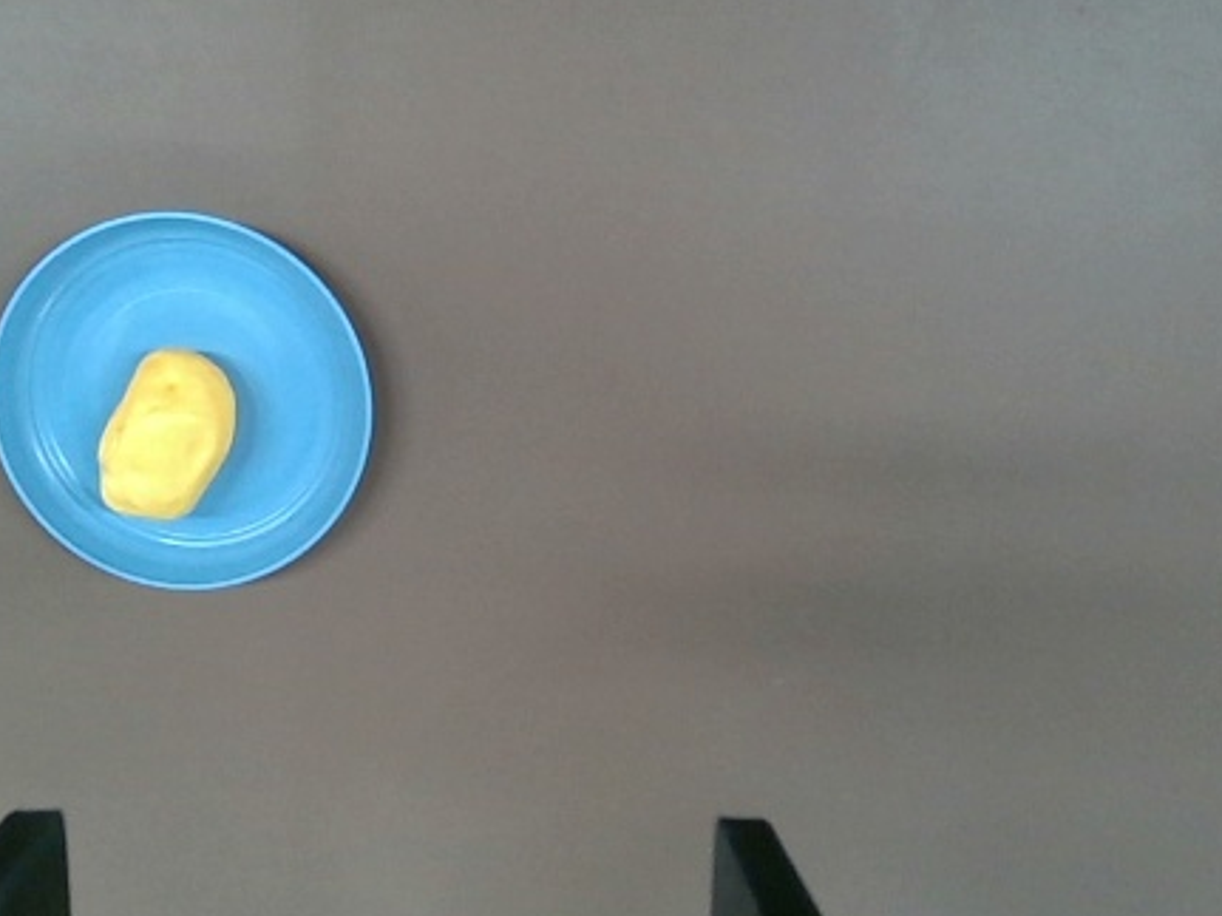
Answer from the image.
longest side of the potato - 9.0 cm
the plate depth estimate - 58.1 cm
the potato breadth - 6.0 cm
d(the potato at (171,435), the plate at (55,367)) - 8.6 cm
